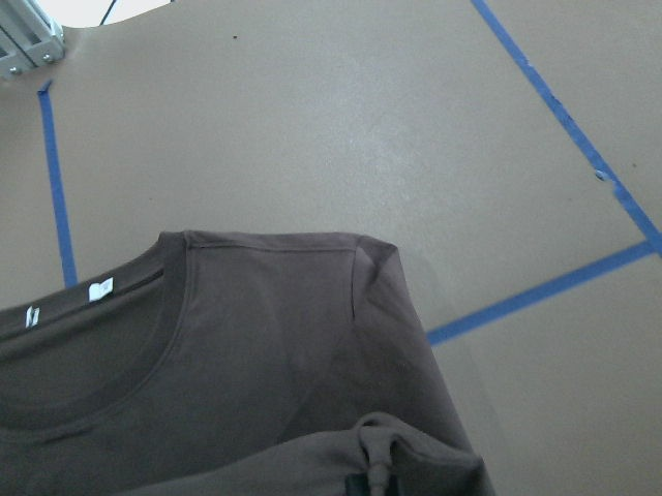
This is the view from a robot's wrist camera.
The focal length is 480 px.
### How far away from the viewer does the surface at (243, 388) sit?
12.4 in

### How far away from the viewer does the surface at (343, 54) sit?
16.7 in

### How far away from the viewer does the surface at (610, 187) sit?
13.5 in

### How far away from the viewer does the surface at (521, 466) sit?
10.9 in

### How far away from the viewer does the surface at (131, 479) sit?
11.7 in

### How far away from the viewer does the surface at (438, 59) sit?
16.1 in

